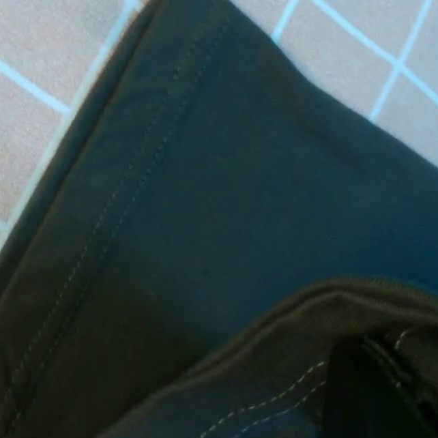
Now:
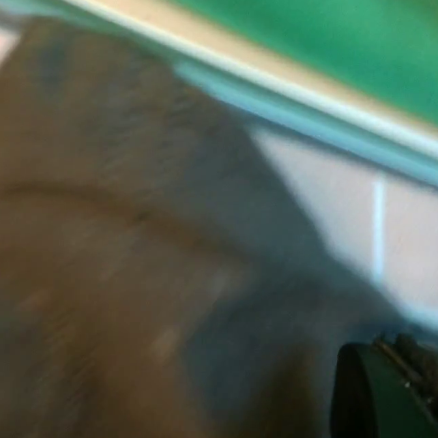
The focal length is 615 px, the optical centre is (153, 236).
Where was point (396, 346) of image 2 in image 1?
on the gripper
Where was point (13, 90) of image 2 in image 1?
out of view
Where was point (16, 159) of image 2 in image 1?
out of view
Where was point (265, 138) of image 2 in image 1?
out of view
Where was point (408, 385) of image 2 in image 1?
on the gripper
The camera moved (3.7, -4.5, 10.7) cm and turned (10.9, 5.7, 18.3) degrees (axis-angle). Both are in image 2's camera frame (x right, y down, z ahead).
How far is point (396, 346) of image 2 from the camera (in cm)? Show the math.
In image 1: it moves with the camera, so can't triangulate
Estimated depth ~ 11.1 cm
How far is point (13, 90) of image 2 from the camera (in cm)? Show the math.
In image 1: out of view, so can't triangulate
Estimated depth ~ 12.8 cm
